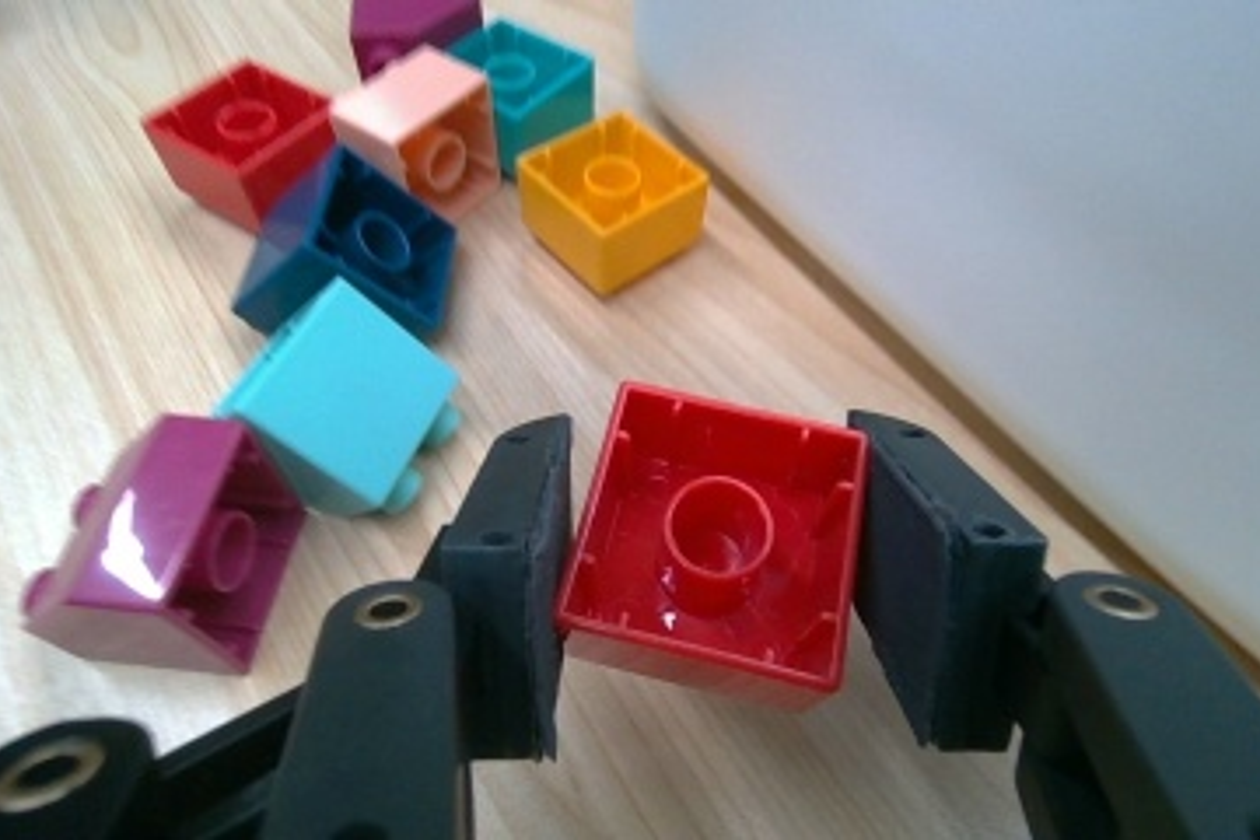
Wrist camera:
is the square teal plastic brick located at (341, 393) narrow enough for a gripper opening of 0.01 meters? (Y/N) N.
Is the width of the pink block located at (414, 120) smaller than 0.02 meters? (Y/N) N.
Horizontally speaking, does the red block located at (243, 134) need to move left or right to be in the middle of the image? right
